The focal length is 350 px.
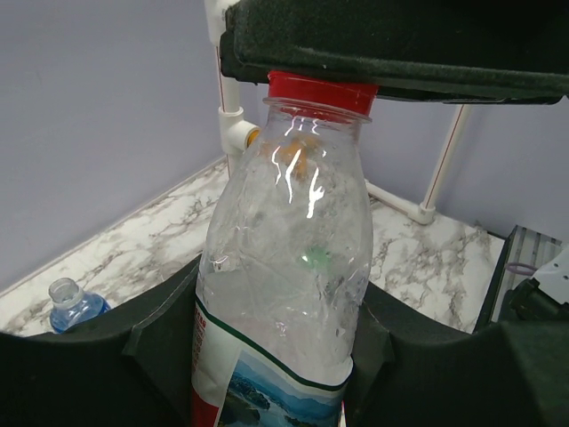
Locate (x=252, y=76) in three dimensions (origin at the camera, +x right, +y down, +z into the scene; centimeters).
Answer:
(-1.1, -4.6, 11.2)

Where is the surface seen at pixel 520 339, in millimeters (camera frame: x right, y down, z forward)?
(23, 12, 34)

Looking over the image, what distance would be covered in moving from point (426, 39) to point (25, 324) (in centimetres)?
72.0

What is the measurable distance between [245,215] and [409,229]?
747mm

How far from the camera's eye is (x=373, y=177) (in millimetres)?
943

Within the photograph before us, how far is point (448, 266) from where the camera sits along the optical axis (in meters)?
0.706

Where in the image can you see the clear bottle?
[284, 258]

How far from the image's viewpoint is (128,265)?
67.8cm

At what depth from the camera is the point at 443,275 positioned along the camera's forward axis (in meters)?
0.687

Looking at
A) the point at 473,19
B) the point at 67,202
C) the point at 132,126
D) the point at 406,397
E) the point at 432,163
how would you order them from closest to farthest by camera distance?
the point at 406,397
the point at 473,19
the point at 67,202
the point at 132,126
the point at 432,163

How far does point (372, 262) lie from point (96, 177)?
582 mm

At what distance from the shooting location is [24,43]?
0.511 m

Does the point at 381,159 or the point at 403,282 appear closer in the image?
the point at 403,282

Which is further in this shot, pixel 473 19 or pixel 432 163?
pixel 432 163

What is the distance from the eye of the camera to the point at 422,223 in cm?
79.1

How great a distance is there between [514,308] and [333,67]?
57.5cm

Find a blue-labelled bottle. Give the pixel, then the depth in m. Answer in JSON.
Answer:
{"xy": [71, 302], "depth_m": 0.393}

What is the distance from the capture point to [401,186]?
2.972 feet

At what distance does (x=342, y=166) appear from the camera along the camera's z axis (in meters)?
0.097
